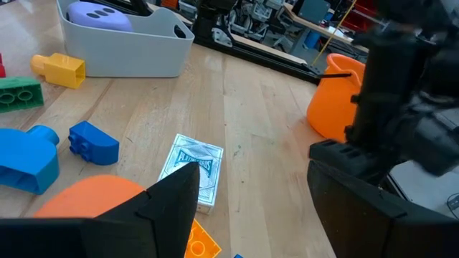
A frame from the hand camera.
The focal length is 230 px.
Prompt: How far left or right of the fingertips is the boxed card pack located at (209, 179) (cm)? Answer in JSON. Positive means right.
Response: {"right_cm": -3.6}

